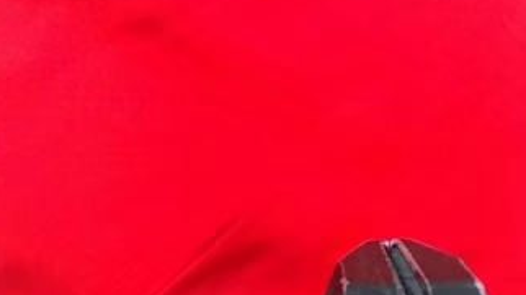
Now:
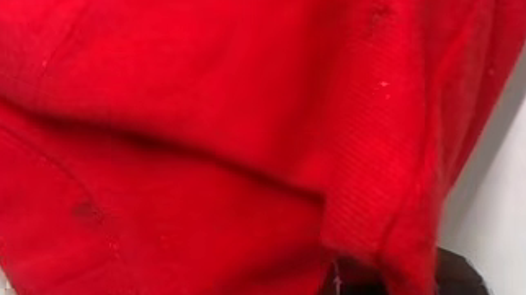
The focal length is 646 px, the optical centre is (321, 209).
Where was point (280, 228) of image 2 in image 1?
out of view
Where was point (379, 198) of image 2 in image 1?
out of view
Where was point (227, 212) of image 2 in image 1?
out of view
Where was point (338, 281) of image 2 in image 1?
on the gripper
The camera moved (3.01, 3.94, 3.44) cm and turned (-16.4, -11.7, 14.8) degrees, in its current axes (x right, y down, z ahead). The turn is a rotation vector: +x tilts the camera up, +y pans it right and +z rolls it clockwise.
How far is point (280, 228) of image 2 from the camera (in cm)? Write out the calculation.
In image 1: out of view, so can't triangulate
Depth ≈ 9.7 cm
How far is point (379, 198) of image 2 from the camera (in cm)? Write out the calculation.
In image 1: out of view, so can't triangulate
Depth ≈ 7.1 cm
